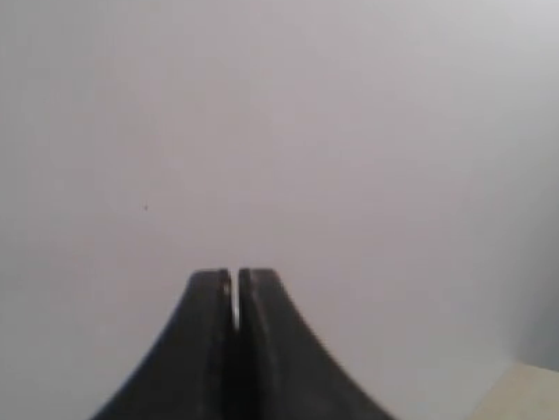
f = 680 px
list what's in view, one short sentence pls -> Dark gripper fingers at the bottom, a big plain pale surface, and a bit of tan surface at the lower right.
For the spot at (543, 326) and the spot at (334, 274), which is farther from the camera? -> spot at (543, 326)
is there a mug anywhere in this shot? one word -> No
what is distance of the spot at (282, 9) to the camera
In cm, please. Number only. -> 77.9
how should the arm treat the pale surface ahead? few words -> Keep clear, don't push into it.
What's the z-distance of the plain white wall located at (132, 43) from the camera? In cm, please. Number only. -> 64.0
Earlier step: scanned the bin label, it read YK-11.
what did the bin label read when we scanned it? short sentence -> The bin label read YK-11.
